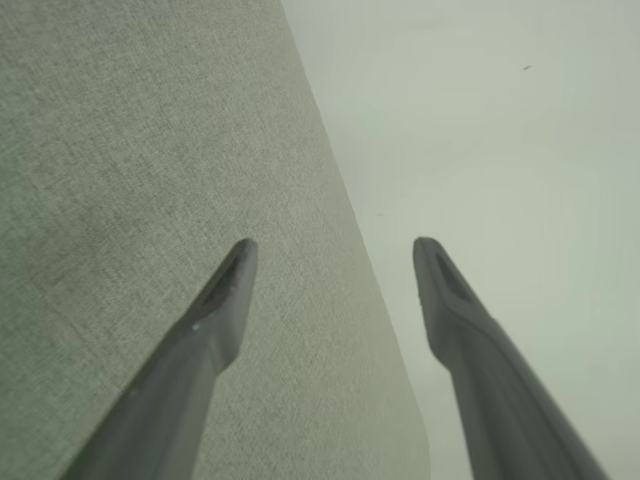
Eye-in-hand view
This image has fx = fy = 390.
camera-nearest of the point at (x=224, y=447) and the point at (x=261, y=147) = The point at (x=224, y=447)
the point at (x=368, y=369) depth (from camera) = 15.5 inches
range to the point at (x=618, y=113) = 20.5 inches
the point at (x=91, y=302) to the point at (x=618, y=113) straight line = 26.2 inches
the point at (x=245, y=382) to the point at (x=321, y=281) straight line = 4.8 inches
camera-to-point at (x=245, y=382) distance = 8.3 inches
